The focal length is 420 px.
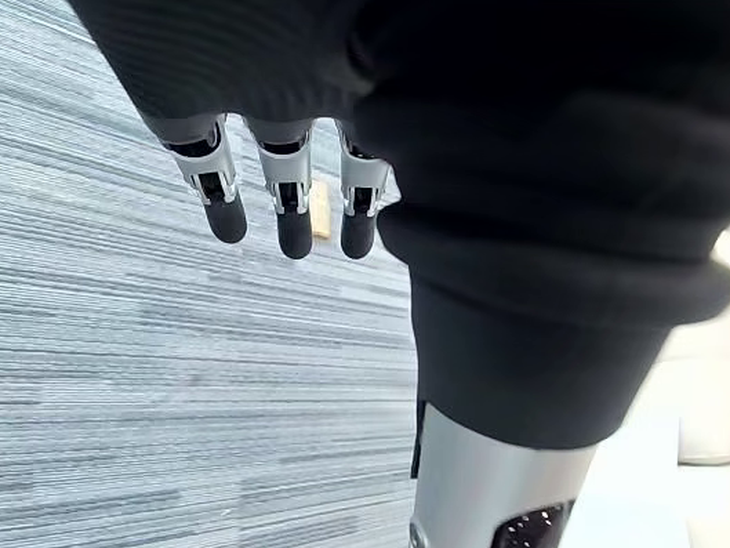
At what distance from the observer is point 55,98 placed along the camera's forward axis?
0.58 m

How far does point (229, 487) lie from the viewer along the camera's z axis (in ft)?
1.90

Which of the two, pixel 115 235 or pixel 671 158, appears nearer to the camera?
pixel 671 158

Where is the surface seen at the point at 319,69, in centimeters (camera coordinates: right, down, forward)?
(-0.7, -3.3, 7.1)

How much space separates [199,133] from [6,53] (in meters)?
0.66

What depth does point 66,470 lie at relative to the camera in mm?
486

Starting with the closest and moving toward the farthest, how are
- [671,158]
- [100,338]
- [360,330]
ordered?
[671,158] → [100,338] → [360,330]

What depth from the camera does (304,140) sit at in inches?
5.41

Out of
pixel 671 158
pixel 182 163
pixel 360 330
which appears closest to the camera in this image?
pixel 671 158

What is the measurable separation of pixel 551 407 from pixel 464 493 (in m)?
0.02

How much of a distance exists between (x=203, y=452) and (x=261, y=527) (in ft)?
0.47

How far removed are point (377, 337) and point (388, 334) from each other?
0.03 m

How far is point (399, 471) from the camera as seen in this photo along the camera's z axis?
74.5 centimetres

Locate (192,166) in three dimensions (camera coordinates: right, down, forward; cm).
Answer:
(-5.4, -3.4, 13.7)

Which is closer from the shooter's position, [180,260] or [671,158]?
[671,158]

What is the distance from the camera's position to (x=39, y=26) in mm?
587

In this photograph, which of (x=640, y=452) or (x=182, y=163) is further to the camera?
(x=640, y=452)

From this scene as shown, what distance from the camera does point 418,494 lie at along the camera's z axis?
0.08m

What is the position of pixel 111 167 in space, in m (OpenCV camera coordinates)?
(-0.348, -0.144, 0.598)

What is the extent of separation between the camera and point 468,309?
0.06 metres

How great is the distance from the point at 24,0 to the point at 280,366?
0.60 metres

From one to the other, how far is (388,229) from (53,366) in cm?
59.8

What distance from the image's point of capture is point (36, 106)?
22.28 inches
